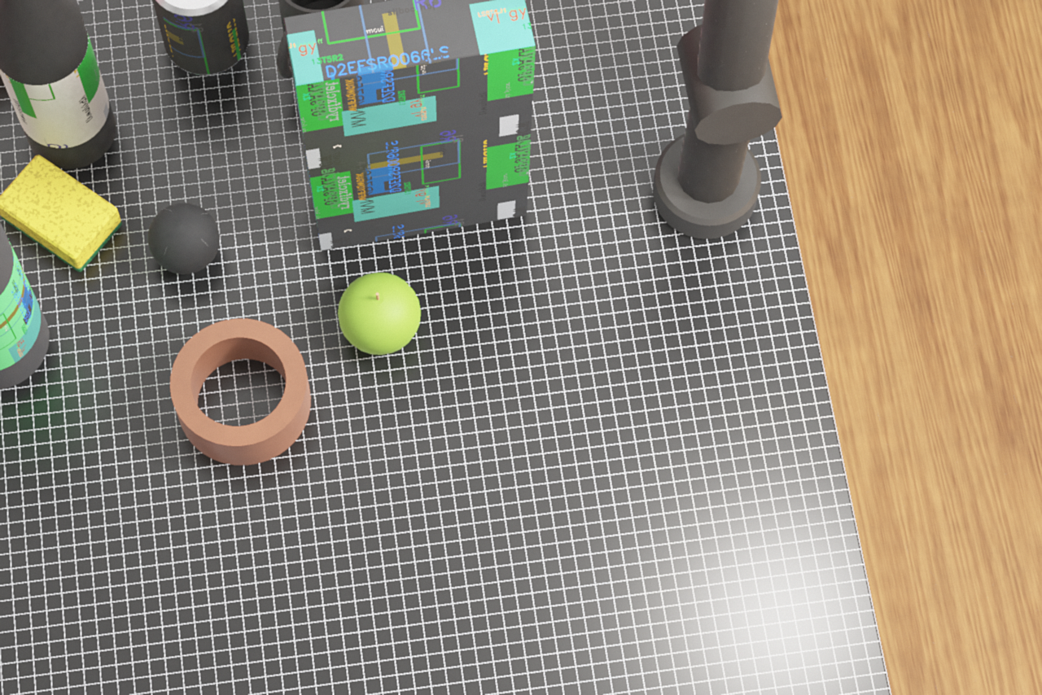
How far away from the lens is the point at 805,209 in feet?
9.46

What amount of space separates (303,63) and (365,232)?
0.27 metres

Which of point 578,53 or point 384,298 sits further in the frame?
point 578,53

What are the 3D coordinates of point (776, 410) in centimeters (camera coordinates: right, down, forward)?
(20.9, 5.2, 185.7)

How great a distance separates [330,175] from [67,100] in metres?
0.23

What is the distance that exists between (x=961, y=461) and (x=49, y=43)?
1412 mm

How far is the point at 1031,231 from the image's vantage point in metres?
2.88

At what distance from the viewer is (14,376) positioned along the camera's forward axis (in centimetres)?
183.7

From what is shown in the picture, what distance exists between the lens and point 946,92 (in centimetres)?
295.1

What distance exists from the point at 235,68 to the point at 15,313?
13.07 inches

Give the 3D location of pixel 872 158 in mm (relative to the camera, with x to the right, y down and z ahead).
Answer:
(452, -243, 2913)

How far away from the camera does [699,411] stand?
1855mm

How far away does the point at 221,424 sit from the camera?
70.57 inches

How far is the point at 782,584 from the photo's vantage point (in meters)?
1.80

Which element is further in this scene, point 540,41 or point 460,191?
point 540,41

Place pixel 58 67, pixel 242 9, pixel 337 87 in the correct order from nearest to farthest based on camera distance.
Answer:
pixel 337 87
pixel 58 67
pixel 242 9

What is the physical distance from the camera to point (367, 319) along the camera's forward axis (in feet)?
5.96

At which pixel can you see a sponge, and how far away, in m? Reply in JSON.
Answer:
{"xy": [59, 213], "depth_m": 1.875}
